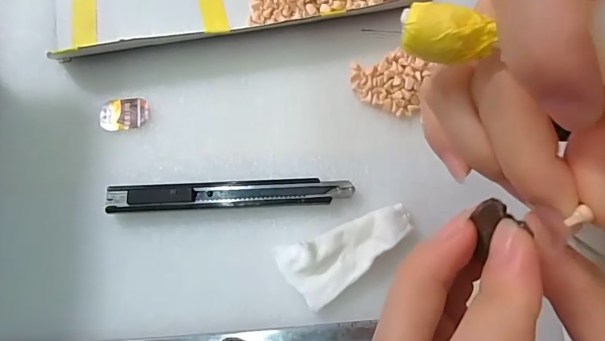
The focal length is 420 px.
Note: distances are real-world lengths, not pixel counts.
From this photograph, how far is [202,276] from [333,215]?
7.9 cm

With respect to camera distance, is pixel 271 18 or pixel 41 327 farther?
pixel 271 18

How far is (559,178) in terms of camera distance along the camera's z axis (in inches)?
4.43

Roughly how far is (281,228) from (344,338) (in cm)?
6.6

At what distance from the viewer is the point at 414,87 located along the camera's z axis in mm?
251

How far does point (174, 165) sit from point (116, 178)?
0.03 meters

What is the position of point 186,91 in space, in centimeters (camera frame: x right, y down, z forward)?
(-7.2, -4.9, 25.9)

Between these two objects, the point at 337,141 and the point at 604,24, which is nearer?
the point at 604,24

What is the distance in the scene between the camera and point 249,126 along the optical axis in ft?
0.83

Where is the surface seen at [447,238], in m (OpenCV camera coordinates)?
(0.044, 0.020, 0.125)

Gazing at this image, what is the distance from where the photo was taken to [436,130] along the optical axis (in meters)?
0.14

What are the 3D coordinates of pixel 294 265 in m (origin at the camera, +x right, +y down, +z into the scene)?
(-0.004, 0.050, 0.221)

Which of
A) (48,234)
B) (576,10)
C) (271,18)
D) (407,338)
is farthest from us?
(271,18)

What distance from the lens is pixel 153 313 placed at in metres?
0.21

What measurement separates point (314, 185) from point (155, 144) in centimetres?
9.8

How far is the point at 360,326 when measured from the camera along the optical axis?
203 millimetres

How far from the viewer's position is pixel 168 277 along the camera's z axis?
0.22 m

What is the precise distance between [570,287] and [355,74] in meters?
0.17

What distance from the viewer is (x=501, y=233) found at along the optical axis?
11.7 cm

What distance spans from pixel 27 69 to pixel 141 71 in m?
0.07

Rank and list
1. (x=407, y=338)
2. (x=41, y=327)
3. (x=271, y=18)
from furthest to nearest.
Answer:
(x=271, y=18)
(x=41, y=327)
(x=407, y=338)

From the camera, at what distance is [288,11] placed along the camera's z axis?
26.5 cm

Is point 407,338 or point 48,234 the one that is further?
point 48,234
